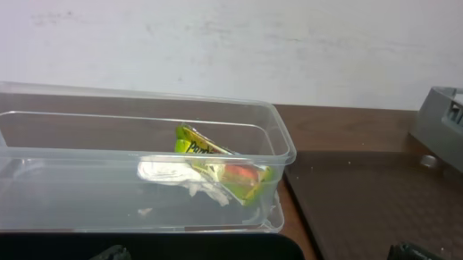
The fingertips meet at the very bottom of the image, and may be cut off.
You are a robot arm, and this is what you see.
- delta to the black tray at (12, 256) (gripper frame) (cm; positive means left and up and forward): (+19.9, -10.4, +10.2)
